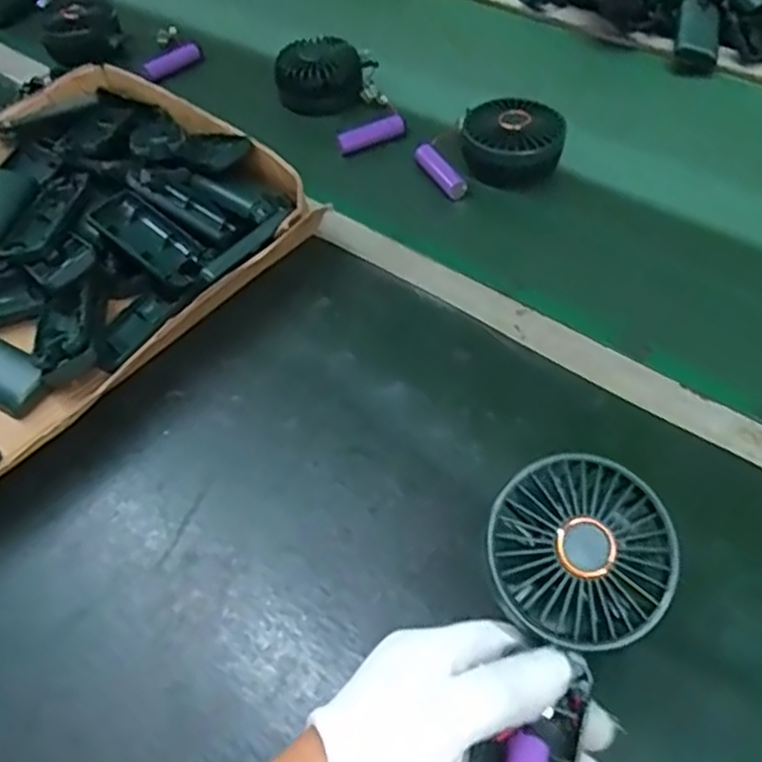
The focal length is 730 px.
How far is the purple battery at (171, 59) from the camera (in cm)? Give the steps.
Endpoints: (142, 76), (199, 48)
Physical span ≈ 7.1 cm
Span in the image = √((199 - 142)² + (76 - 48)²) = 64 px
Depth = focal length · physical span / span in the image = 730 · 7.1 / 64 = 81.0 cm
